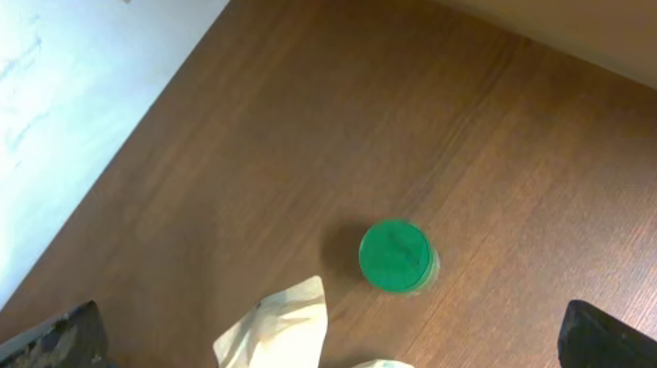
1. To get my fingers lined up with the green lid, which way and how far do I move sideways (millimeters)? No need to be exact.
right: 53 mm
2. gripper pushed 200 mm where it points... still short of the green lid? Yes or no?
yes
